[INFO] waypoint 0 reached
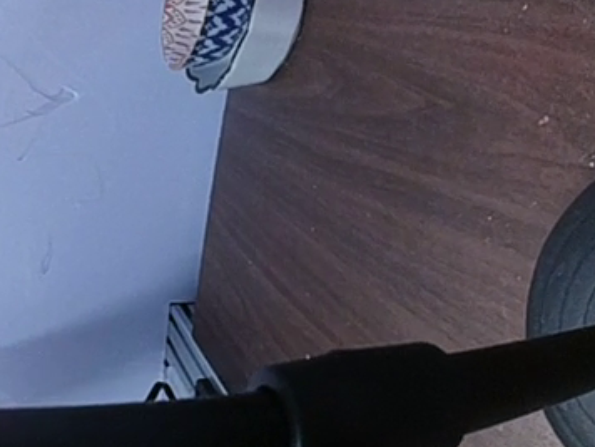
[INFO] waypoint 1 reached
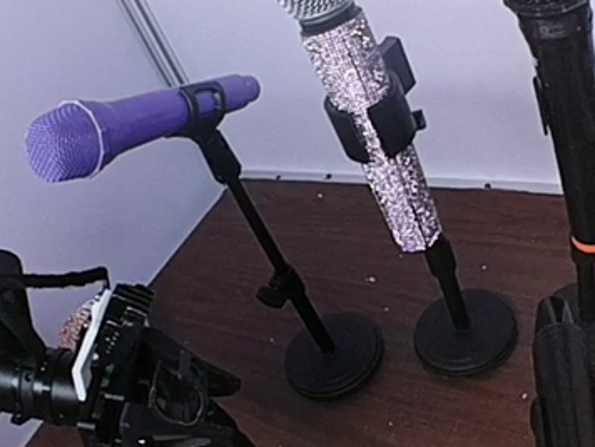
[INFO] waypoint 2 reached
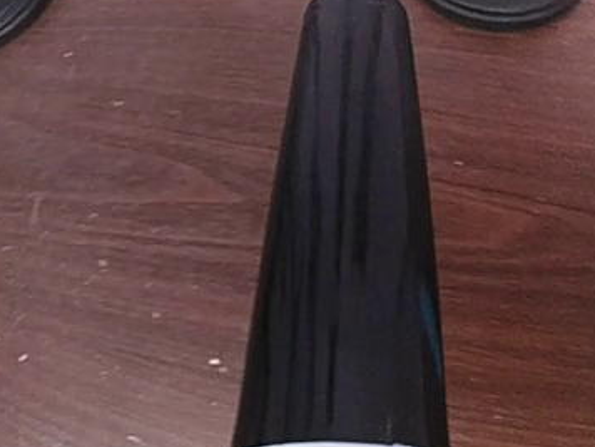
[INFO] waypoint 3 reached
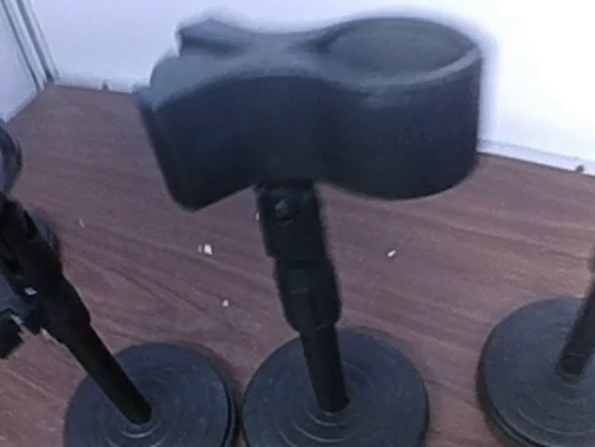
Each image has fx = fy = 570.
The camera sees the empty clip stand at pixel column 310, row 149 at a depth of 15.8 centimetres.
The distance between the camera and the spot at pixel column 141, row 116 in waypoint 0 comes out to 50.7 centimetres.
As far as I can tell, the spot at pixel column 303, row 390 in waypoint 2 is 7.2 centimetres from the camera.
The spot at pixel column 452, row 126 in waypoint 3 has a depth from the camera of 14.1 centimetres.
